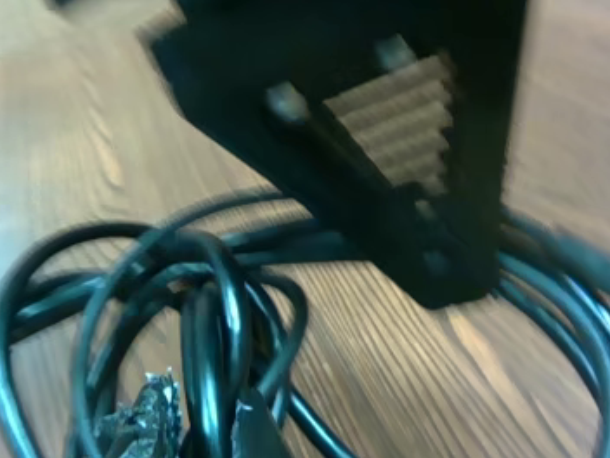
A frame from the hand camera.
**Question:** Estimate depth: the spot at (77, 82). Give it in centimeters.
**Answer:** Approx. 65.1 cm.

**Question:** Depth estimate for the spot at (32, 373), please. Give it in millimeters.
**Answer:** Approx. 326 mm.

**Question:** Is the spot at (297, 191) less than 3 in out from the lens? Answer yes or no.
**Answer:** No.

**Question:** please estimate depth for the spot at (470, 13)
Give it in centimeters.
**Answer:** Approx. 9.0 cm.

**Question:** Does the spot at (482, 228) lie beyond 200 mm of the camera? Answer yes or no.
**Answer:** No.

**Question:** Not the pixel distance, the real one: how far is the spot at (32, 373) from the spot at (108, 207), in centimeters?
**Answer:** Approx. 16.3 cm.

